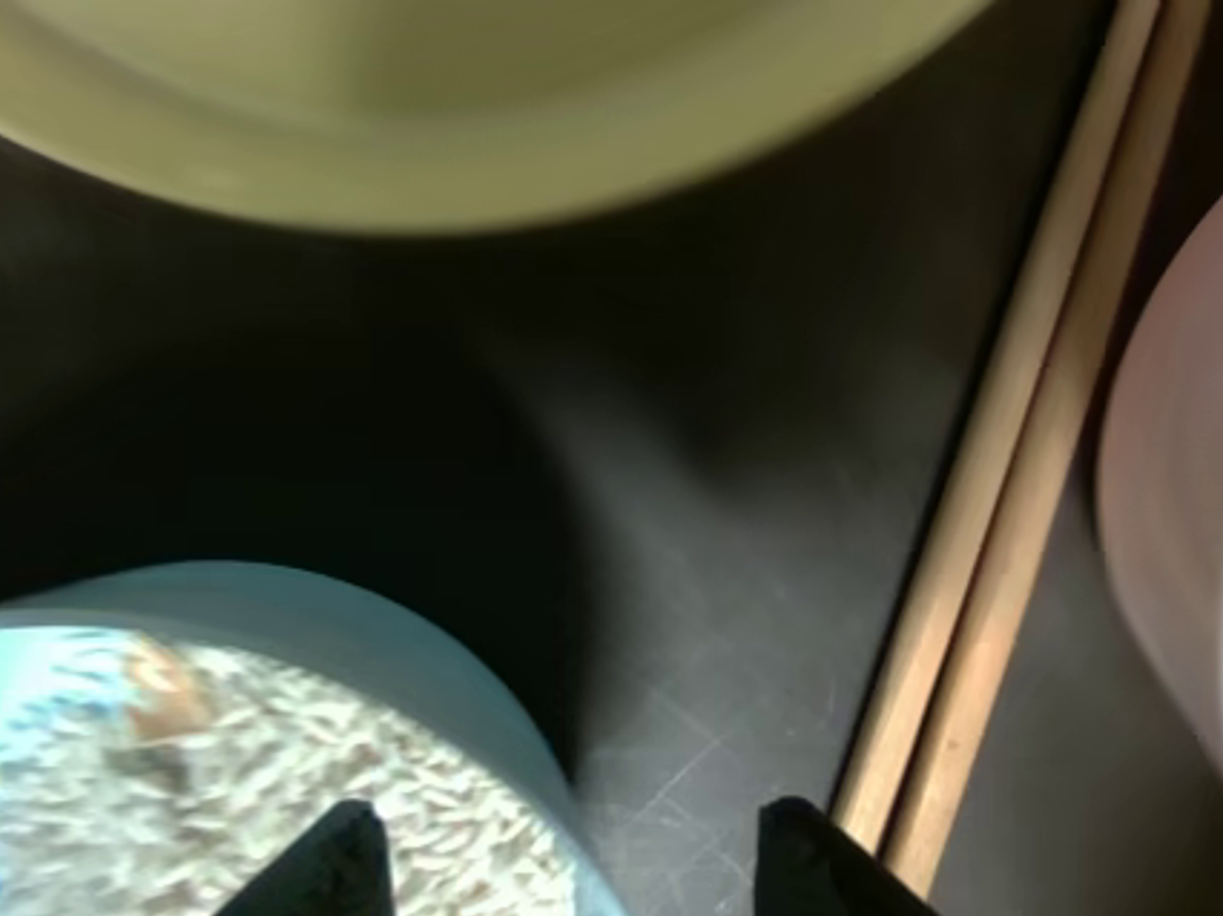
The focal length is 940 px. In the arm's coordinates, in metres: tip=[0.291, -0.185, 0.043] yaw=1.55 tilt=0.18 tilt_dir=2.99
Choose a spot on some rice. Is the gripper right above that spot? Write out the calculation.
Rice: pixel (124, 831)
Spot straight below the gripper: (548, 656)
Offset right in the image ≈ -0.063 m
Offset up in the image ≈ -0.025 m
Image right, in the arm's axes = (cos(yaw), sin(yaw)) = (cos(1.55), sin(1.55)) = (0.021, 1.000)
Image up, in the arm's axes = (-sin(yaw), cos(yaw)) = (-1.000, 0.021)
Move = offset right × image right + offset up × image up = -0.063 × (0.021, 1.000) + (-0.025) × (-1.000, 0.021) = (0.024, -0.064) m
Goal = tip + move = (0.291, -0.185) + (0.024, -0.064) = (0.315, -0.249) m
Length of the move = √(0.024² + (-0.064)²) = 0.068 m
Lined up (within 0.02 m)? 0.068 ≥ 0.02, so no
